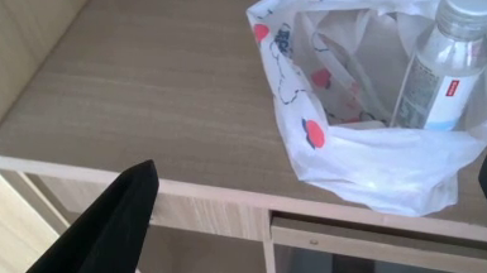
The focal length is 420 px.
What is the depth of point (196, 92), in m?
0.507
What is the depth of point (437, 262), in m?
0.535
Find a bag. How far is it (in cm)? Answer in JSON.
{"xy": [338, 24], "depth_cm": 54.8}
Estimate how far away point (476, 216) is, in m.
0.417
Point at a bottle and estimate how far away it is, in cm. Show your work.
Location: (450, 54)
Edges: (415, 47), (481, 70)
Size in the image = √((481 − 415)² + (70 − 47)²) = 70 px
True size ≈ 5.1 cm
Depth = focal length × true size ÷ size in the image = 420 × 5.1 ÷ 70 = 30.6 cm
